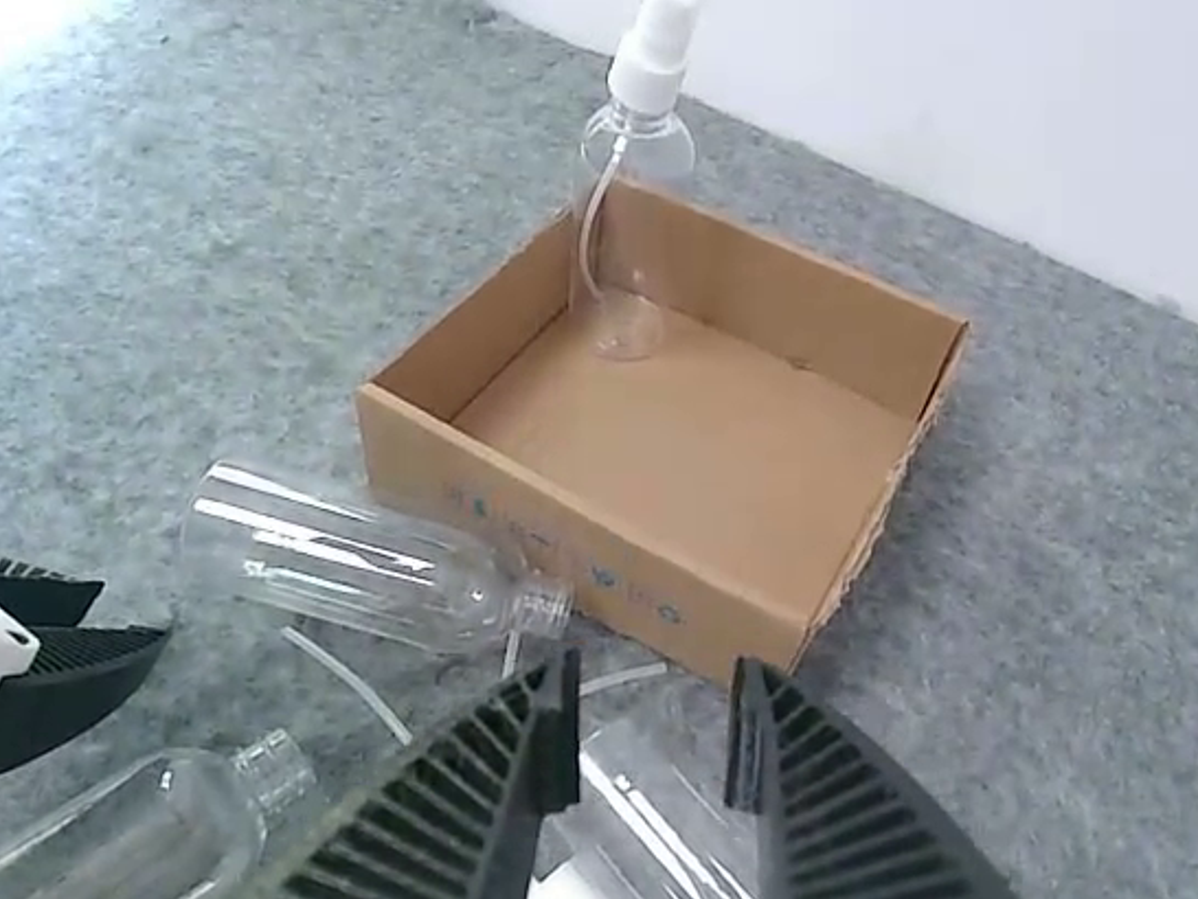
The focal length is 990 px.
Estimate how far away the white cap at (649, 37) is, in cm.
34.0
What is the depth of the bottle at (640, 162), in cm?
38.9
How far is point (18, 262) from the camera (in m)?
0.415
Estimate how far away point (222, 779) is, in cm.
27.0
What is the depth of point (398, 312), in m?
0.426
